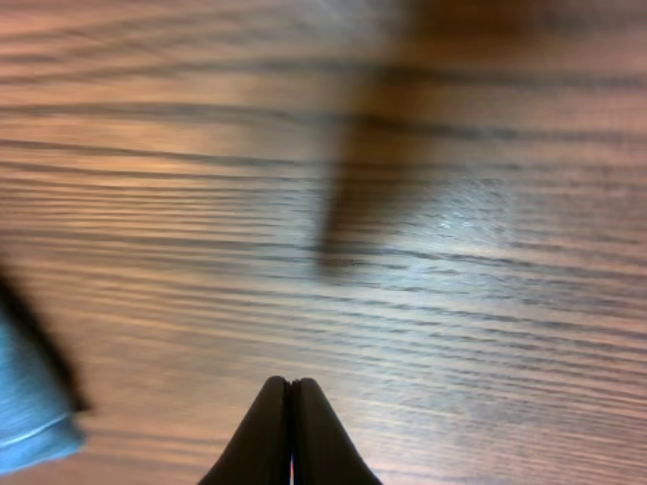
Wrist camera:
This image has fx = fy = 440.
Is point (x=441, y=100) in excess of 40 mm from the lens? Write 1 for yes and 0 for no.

1

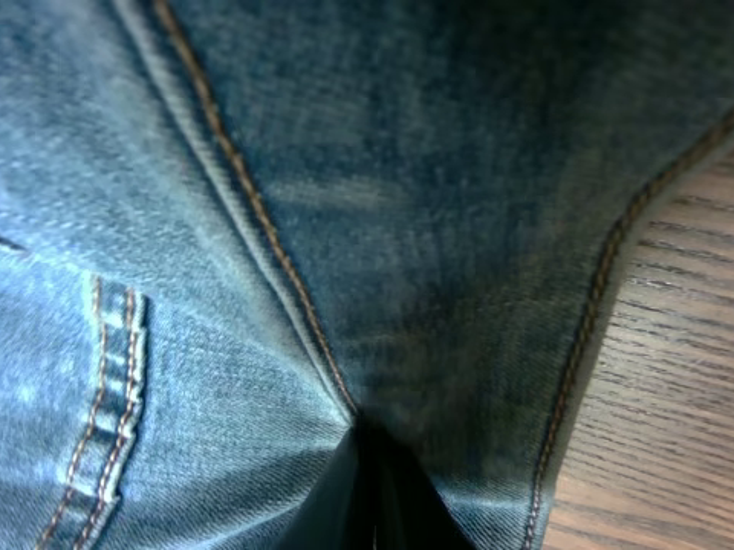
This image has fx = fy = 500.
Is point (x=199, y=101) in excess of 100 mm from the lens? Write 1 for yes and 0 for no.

0

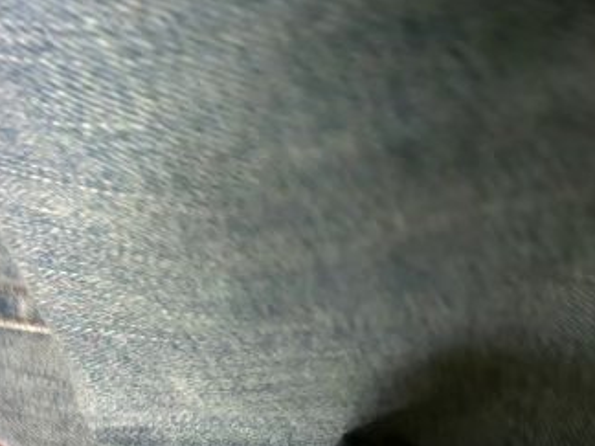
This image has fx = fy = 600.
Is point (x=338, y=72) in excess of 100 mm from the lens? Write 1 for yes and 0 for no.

0

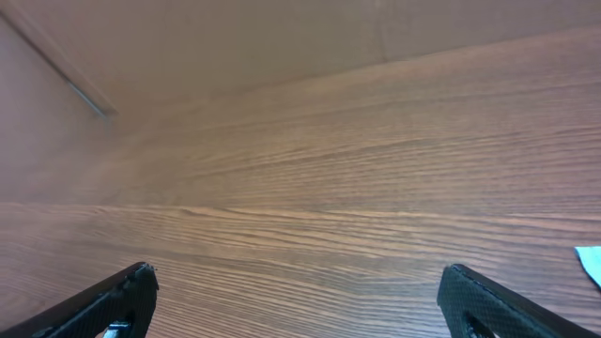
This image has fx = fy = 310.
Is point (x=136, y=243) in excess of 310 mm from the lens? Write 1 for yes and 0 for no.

1

